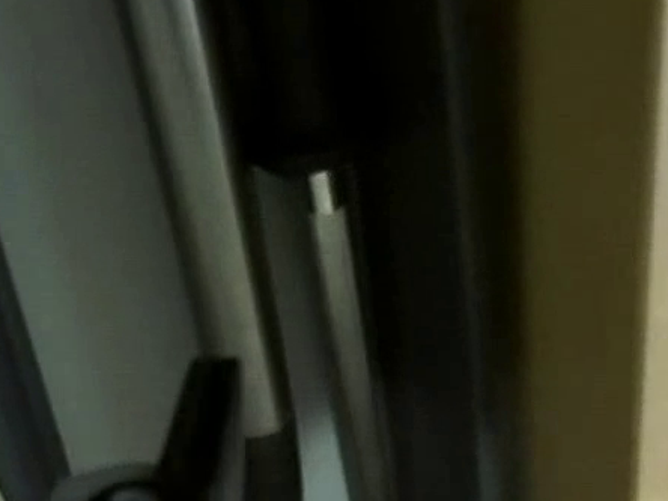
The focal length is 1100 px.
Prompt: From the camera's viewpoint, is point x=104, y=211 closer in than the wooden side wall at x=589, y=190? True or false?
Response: false

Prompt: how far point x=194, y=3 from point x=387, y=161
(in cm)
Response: 5.5 cm

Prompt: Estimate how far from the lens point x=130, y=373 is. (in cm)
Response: 29.1 cm

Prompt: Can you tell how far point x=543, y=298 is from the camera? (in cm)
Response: 23.6 cm

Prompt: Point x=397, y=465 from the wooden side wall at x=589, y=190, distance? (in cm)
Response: 11.3 cm

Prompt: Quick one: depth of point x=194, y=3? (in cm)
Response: 22.0 cm

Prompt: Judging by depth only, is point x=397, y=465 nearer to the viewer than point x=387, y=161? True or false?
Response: false

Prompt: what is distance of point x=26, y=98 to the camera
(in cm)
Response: 25.2 cm

